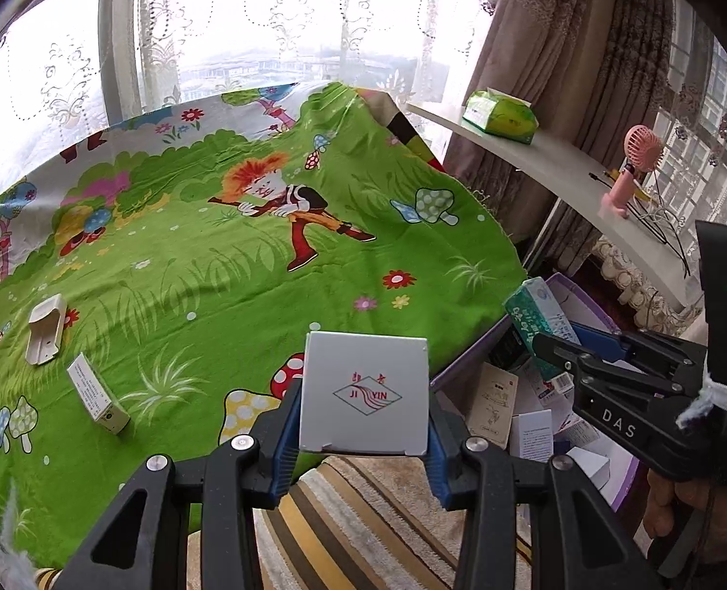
the point at (349, 478) or the point at (600, 213) in front: point at (349, 478)
camera distance the point at (483, 329) minus the point at (569, 342) (meters): 0.13
the point at (106, 243) camera depth (meters): 0.32
d(the point at (600, 213), the point at (106, 243)) (meters): 0.76
camera-nearest of the point at (265, 451) and the point at (398, 95): point at (265, 451)
3D distance between the point at (483, 329) and the point at (349, 478) (meters): 0.20
